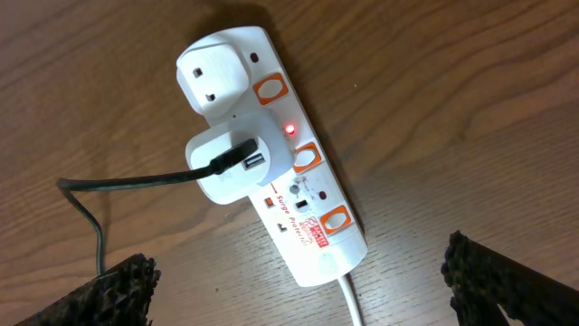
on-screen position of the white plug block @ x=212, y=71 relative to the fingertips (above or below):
Above
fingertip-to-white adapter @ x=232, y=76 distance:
0.143 m
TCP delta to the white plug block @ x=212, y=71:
Left 0.051 m / up 0.044 m / forward 0.134 m
